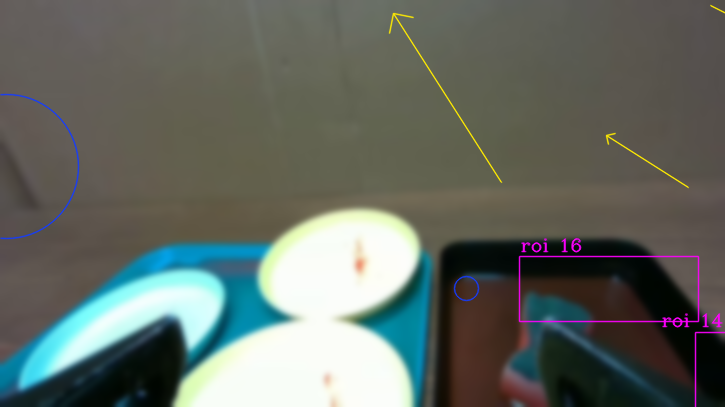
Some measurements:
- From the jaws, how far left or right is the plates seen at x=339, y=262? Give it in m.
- left: 0.026 m
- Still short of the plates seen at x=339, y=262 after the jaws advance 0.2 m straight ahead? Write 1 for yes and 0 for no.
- 1
